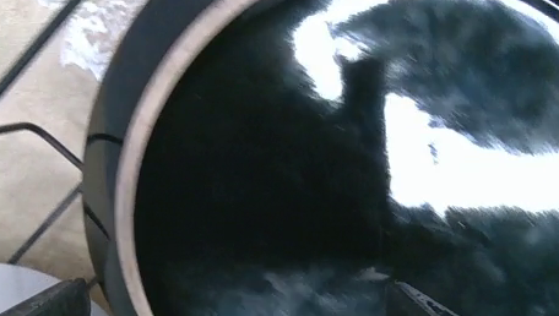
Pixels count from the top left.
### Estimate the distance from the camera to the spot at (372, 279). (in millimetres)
around 165 millimetres

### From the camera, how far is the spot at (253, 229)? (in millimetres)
around 161 millimetres

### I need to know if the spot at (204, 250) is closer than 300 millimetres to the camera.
yes

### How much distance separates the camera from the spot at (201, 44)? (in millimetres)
around 147 millimetres

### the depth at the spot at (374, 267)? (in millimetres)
around 165 millimetres

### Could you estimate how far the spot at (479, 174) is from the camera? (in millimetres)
around 159 millimetres

